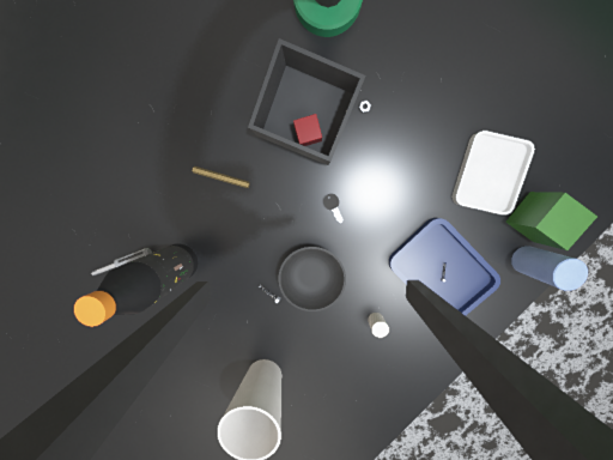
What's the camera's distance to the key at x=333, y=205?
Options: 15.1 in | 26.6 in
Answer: 15.1 in
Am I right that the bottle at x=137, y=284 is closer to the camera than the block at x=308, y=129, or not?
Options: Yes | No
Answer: Yes
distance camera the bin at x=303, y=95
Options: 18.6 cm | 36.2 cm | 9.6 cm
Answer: 36.2 cm
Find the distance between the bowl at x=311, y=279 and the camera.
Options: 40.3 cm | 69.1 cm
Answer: 40.3 cm
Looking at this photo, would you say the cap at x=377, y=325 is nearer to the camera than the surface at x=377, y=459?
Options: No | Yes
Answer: Yes
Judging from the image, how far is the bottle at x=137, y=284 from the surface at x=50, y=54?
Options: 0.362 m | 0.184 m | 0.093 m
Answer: 0.362 m
